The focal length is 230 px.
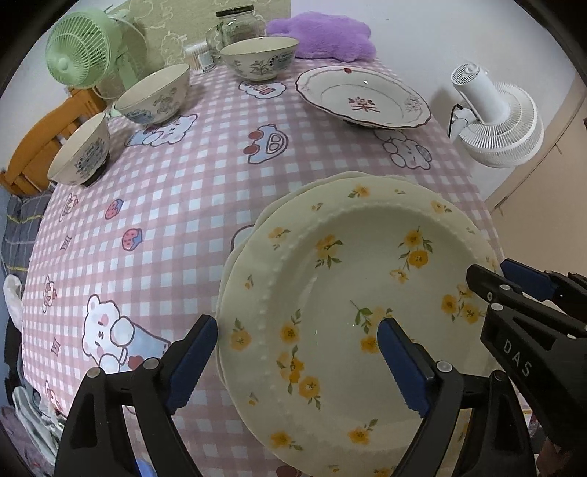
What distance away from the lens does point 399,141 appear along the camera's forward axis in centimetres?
22.4

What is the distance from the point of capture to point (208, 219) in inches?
7.40

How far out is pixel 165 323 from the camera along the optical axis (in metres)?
0.155

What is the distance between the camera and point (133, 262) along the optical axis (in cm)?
17.5

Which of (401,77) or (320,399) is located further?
(401,77)

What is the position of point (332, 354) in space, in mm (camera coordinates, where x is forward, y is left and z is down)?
(134, -24, 63)

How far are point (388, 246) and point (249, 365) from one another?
0.118 metres

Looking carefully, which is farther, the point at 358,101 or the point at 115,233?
the point at 358,101

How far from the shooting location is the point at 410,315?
0.141 meters

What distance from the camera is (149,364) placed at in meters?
0.065

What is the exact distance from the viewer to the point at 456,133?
16.49 inches

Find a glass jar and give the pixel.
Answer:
[234, 22]

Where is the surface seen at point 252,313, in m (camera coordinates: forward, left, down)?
(0.119, 0.024, 0.031)

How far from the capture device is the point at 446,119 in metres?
0.525

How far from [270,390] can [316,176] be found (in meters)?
0.179

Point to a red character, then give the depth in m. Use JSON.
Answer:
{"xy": [361, 97], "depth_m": 0.251}

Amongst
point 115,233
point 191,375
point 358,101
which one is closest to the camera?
point 191,375

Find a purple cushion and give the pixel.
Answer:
(323, 35)

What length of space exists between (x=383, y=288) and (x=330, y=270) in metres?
0.040

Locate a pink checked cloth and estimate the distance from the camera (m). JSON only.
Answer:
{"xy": [176, 205], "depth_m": 0.196}

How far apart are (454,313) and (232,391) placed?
15.6 cm

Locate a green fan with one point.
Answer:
(79,51)
